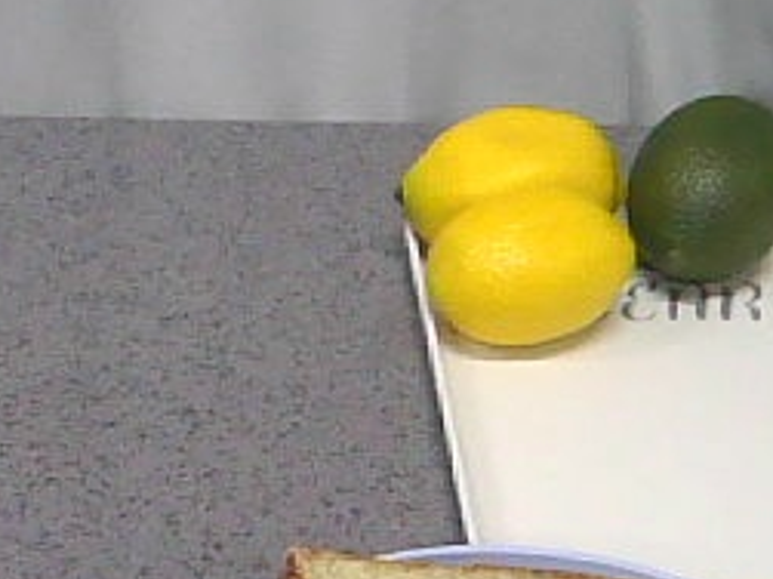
The real width of the lemon at pixel [531, 260] is roughly 7.7 centimetres.
From the lens, the lemon at pixel [531, 260] is about 55.2 centimetres away.
